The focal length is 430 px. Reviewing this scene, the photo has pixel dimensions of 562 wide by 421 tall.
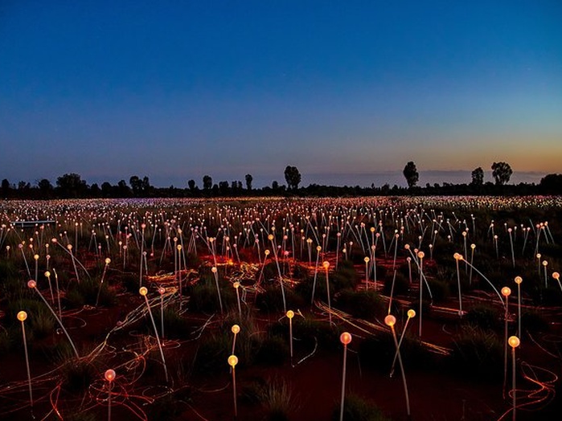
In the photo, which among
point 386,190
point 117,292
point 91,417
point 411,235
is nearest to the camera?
point 91,417

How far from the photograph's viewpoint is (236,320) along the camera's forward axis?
5.10 meters

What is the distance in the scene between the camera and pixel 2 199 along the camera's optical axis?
40.1m

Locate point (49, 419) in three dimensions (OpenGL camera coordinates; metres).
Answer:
(-1.78, -1.61, -3.25)

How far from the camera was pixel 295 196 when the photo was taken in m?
51.5

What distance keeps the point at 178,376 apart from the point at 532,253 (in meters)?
10.5

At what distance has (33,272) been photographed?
853 cm

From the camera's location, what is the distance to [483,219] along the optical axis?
18420 millimetres

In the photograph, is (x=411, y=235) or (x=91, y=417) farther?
(x=411, y=235)

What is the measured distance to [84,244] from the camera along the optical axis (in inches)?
513

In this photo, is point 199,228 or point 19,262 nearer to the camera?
point 19,262

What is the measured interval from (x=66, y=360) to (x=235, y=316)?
1.94 m

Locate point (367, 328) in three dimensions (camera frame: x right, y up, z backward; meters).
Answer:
(1.09, -1.49, -5.55)

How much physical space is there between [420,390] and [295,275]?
493 centimetres

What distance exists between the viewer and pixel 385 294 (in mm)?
7369

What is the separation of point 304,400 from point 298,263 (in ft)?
21.8

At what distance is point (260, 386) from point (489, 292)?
5.29 m

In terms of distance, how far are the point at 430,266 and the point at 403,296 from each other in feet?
9.92

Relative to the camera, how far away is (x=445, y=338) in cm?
525

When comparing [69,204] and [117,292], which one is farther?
[69,204]

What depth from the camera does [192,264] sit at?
32.6 ft

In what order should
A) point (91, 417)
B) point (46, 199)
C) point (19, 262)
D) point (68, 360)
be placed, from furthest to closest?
point (46, 199)
point (19, 262)
point (68, 360)
point (91, 417)

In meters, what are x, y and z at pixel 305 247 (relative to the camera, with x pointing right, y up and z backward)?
(0.68, -1.07, -12.49)
